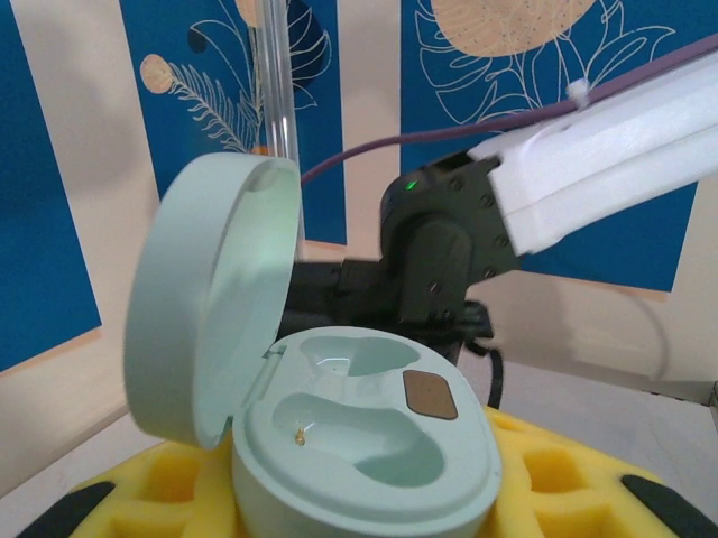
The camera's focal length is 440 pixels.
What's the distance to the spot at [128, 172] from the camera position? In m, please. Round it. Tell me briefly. The spot at [128, 172] has a depth from the camera of 0.58 m.
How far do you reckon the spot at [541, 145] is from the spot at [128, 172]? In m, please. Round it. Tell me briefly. Measured point to point, the spot at [541, 145] and the spot at [128, 172] are 0.55 m apart.
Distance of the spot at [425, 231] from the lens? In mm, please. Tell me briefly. The spot at [425, 231] sits 204 mm from the camera.
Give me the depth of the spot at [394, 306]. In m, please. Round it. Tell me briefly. The distance between the lens and the spot at [394, 306] is 0.23 m.
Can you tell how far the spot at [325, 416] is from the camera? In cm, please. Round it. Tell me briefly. The spot at [325, 416] appears at a camera distance of 7 cm.
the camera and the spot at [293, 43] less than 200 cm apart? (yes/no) Yes.
